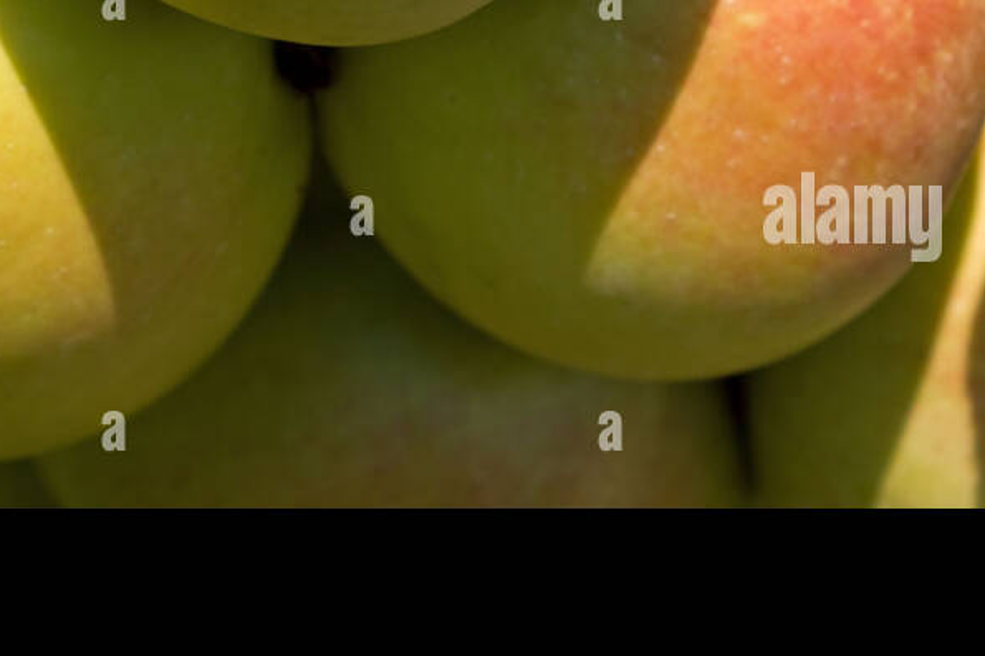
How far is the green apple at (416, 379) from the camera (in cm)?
73.8
